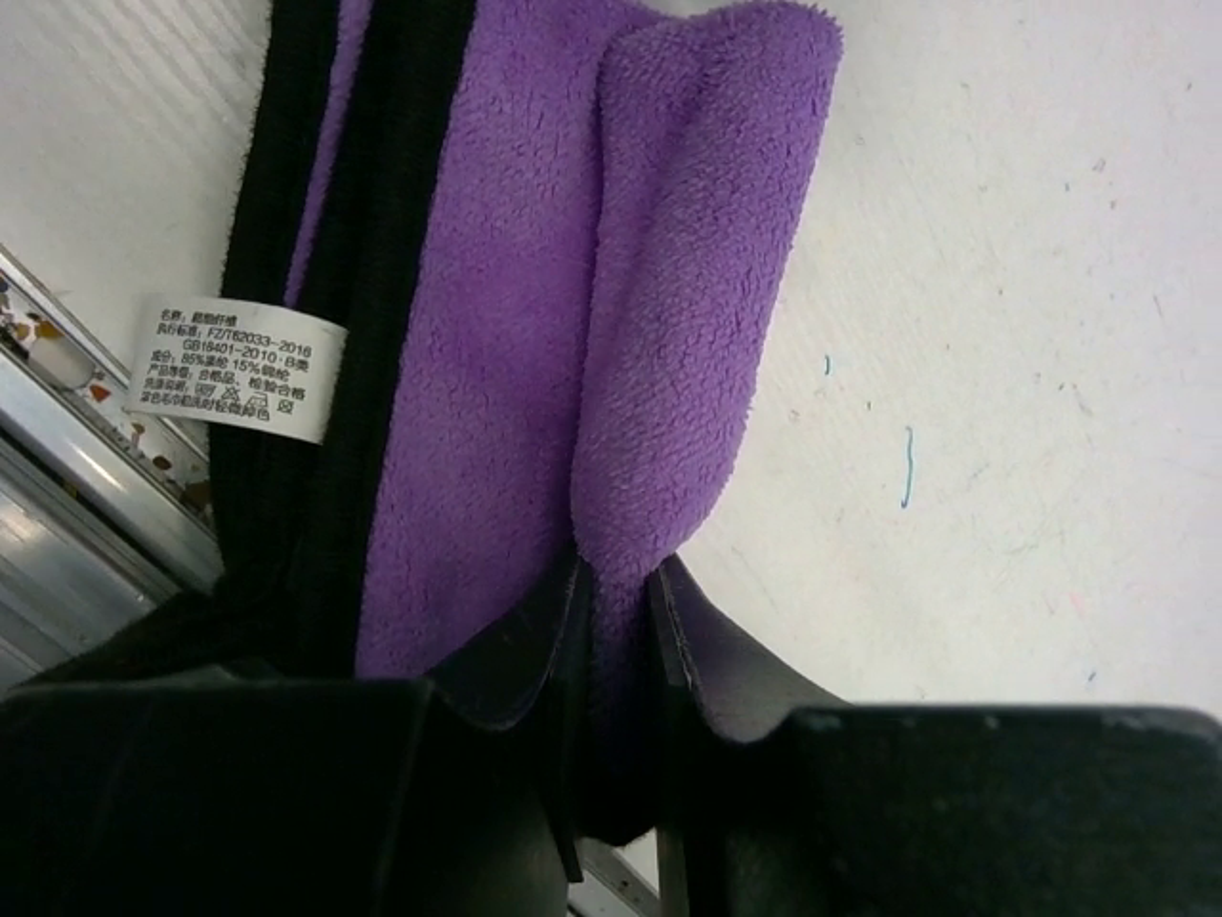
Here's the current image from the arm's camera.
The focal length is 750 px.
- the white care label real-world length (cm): 3
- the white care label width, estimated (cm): 2
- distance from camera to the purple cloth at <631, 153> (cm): 14
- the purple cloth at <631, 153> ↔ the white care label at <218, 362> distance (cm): 8
